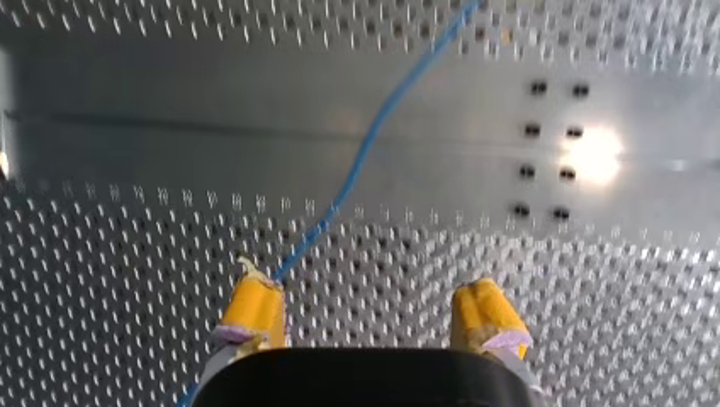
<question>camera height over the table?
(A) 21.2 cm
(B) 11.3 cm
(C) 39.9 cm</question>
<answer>(C)</answer>
